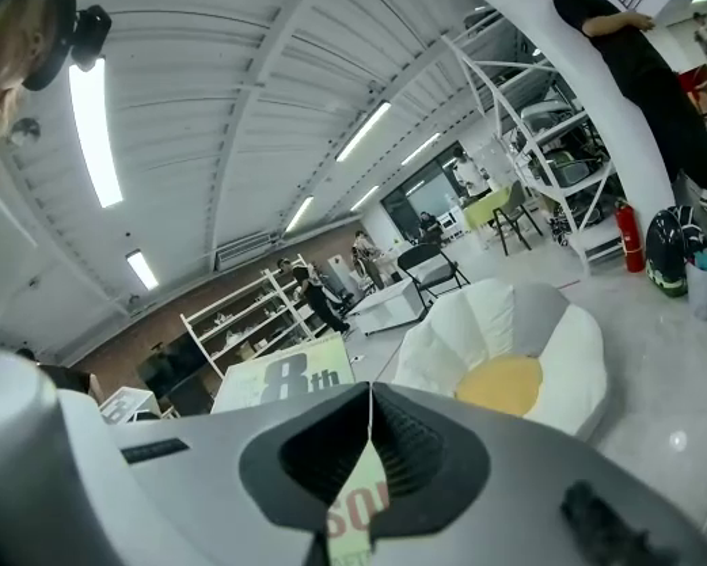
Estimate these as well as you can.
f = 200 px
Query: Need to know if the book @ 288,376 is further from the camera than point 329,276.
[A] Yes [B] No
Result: [B]
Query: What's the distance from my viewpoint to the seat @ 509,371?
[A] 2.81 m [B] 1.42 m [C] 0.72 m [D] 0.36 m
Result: [C]
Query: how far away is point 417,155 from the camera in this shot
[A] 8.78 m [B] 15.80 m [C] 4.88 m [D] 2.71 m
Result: [C]
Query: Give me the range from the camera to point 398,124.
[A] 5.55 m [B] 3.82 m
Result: [B]
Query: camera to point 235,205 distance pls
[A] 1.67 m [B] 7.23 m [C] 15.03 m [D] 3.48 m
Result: [D]
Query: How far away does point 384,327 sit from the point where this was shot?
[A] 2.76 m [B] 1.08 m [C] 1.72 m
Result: [A]
